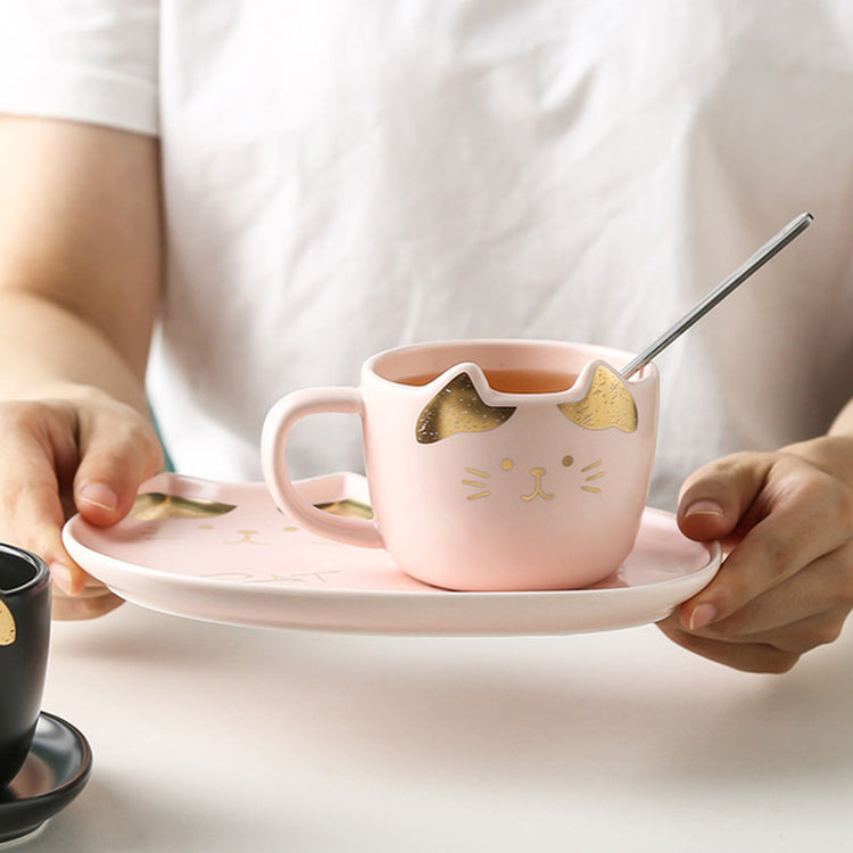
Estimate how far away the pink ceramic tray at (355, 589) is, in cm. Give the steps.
Edge pixels: (61, 535), (714, 577)
True size across the view ≈ 20.1 cm
Size in pixels = √((714 - 61)² + (577 - 535)²) = 654 px
Focal length ≈ 2400 px
Distance = focal length · true size / size in pixels = 2400 · 20.1 / 654 = 73.8 cm
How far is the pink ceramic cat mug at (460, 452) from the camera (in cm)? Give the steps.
Edge pixels: (261, 464), (653, 464)
True size across the view ≈ 11.7 cm
Size in pixels = 653 - 261 = 392 px
Distance = focal length · true size / size in pixels = 2400 · 11.7 / 392 = 71.6 cm
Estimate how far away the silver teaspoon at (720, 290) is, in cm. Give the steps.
Edge pixels: (622, 377), (811, 215)
True size across the view ≈ 7.7 cm
Size in pixels = √((811 - 622)² + (377 - 215)²) = 249 px
Distance = focal length · true size / size in pixels = 2400 · 7.7 / 249 = 74.2 cm
